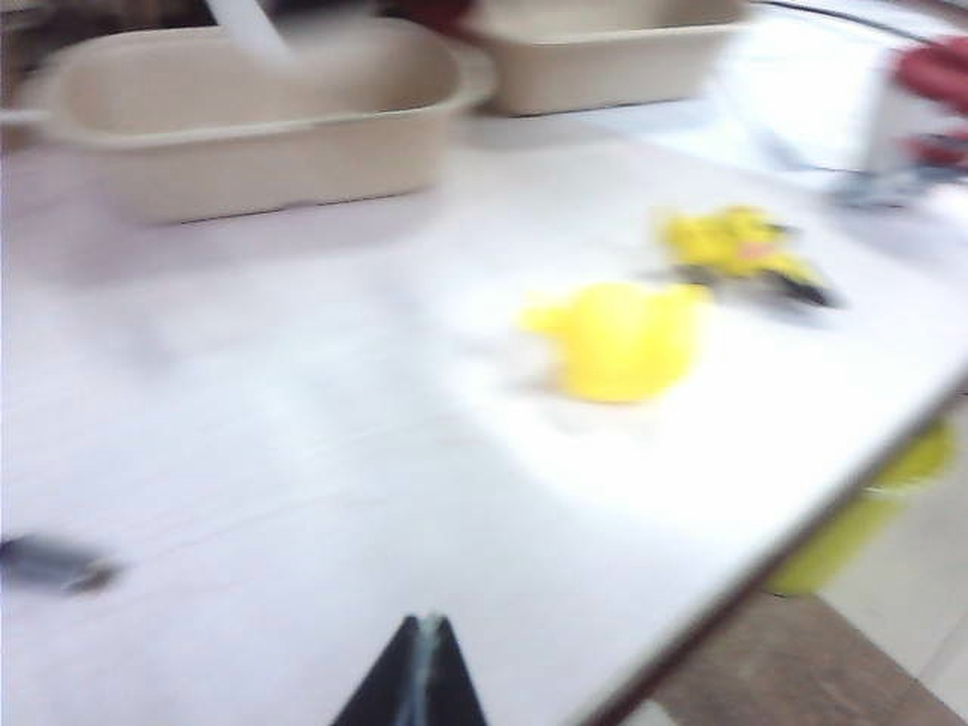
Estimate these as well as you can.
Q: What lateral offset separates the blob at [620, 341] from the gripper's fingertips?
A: 1.9 inches to the right
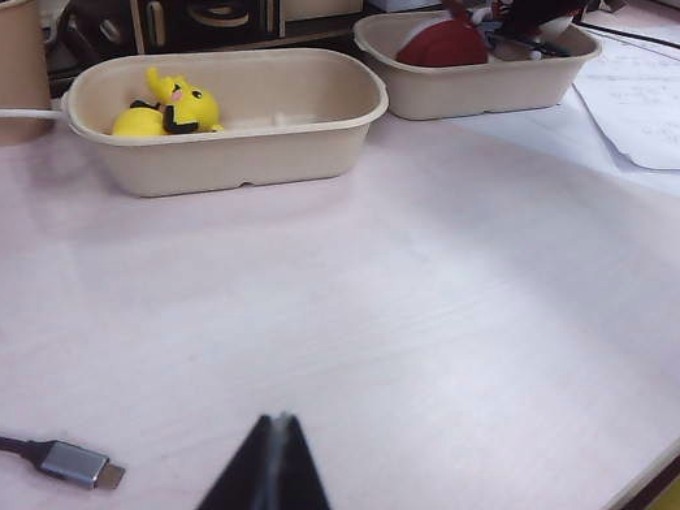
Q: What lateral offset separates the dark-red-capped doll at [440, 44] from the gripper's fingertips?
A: 3.0 inches to the right
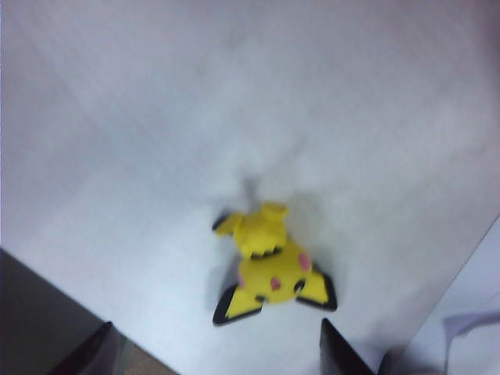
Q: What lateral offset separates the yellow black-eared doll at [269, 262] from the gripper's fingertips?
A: 0.6 inches to the right
